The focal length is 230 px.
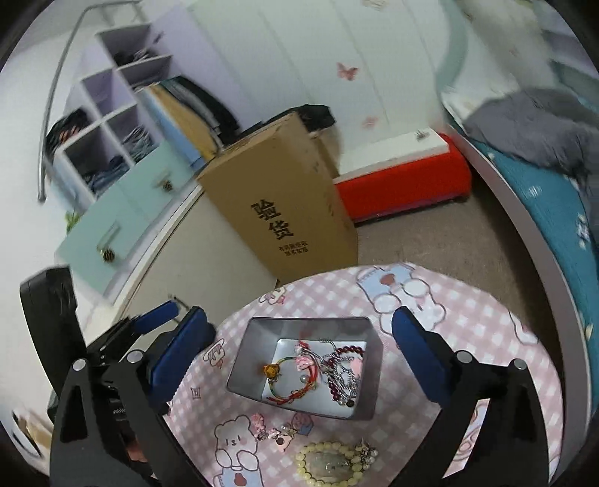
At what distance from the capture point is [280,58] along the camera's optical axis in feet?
3.345

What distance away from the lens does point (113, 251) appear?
2.080 feet

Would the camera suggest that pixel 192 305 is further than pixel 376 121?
No

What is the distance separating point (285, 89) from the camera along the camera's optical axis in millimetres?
1167

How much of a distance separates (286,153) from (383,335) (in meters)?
0.685

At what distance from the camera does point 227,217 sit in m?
1.024

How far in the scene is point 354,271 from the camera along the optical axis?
1.039ft

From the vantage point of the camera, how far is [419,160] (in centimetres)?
101.9

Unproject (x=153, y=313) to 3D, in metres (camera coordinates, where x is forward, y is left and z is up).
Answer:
(0.195, 0.148, -0.071)

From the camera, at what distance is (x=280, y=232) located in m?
1.038

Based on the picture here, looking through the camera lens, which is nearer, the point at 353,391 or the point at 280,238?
the point at 353,391

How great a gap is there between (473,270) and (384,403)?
0.981 m

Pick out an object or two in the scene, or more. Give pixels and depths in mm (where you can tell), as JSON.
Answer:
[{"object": "amber charm", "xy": [271, 371], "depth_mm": 257}, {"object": "open grey metal box", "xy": [303, 371], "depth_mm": 244}, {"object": "dark red bead bracelet", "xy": [346, 369]}, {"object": "pale stone", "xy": [328, 465]}]

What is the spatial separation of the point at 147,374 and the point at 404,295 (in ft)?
0.852

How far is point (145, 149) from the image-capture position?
849 mm

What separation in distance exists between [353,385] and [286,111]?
128.3cm

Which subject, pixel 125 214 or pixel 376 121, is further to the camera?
pixel 376 121

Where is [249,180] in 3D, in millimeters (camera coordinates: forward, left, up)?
(856, 192, 248)
